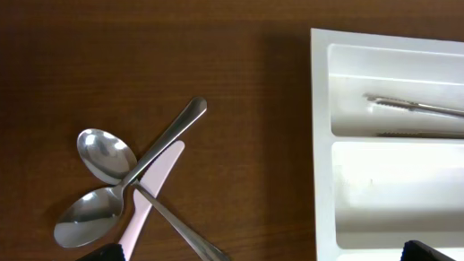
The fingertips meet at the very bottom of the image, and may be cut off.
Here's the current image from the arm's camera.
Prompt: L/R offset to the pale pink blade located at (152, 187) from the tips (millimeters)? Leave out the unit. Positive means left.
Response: 111

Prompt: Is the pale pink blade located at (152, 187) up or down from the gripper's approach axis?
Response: down

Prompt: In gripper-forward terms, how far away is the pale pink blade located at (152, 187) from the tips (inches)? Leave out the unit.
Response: 6.9

